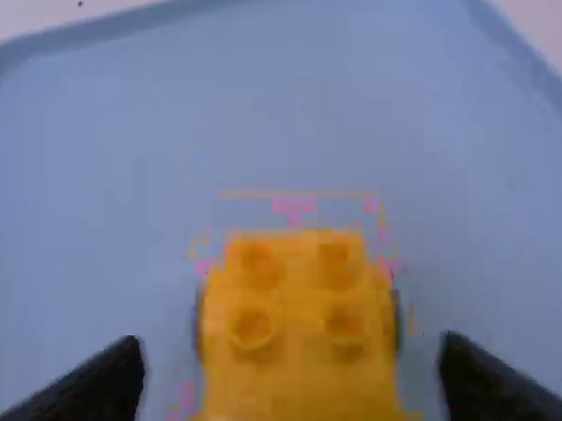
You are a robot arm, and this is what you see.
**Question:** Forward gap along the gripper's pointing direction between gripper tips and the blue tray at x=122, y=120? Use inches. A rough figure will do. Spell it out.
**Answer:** Five inches

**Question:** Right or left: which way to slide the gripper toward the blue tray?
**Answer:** Left

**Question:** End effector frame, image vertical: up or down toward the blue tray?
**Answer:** Up

